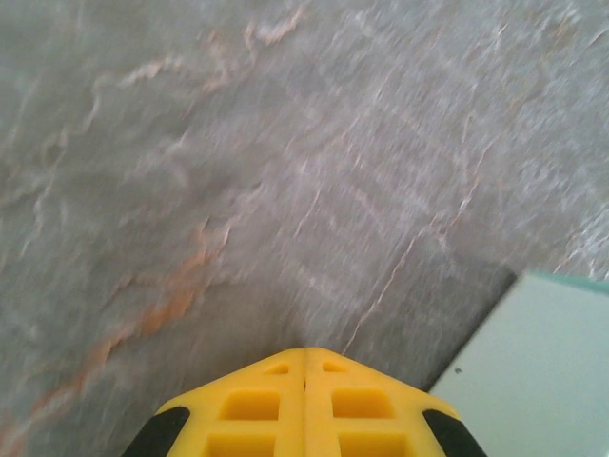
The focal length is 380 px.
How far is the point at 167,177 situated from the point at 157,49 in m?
0.027

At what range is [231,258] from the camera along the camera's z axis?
0.087m

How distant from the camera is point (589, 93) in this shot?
0.120 m

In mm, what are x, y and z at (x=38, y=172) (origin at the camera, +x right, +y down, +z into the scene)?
(-52, -11, 74)

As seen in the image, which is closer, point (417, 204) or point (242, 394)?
point (242, 394)

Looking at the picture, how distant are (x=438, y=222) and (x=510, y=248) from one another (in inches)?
1.13

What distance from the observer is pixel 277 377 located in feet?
0.246

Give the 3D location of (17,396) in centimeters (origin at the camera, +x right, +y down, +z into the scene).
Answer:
(-5.7, 3.4, 7.5)

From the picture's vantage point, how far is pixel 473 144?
0.107 metres

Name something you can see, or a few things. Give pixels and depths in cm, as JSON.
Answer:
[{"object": "worktop", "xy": [190, 143], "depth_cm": 8.2}]

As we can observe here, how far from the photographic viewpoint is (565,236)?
0.122 meters

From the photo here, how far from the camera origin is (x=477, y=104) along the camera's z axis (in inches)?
4.18

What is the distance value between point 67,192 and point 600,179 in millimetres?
157

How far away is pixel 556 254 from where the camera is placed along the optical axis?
0.397 ft

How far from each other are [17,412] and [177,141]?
6.5cm

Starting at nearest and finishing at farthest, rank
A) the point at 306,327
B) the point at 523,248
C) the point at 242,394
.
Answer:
the point at 242,394
the point at 306,327
the point at 523,248

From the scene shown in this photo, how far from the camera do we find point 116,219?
7.9 cm

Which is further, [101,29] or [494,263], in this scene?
[494,263]
